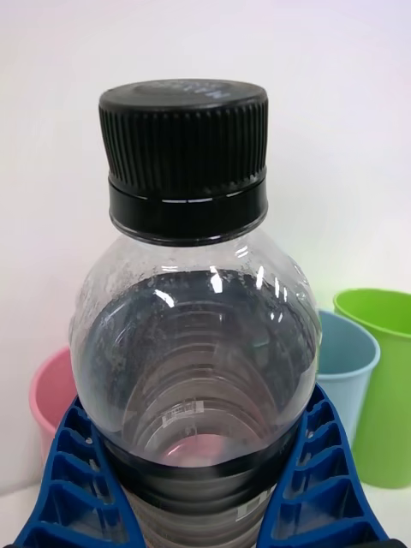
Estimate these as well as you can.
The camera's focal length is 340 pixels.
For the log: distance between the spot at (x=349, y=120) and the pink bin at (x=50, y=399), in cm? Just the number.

47.3

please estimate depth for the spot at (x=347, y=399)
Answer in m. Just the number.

0.309

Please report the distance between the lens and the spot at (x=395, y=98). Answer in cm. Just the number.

46.1

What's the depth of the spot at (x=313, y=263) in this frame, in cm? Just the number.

49.4

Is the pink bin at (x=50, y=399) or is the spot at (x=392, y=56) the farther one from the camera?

spot at (x=392, y=56)

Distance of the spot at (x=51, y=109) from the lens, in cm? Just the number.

31.1

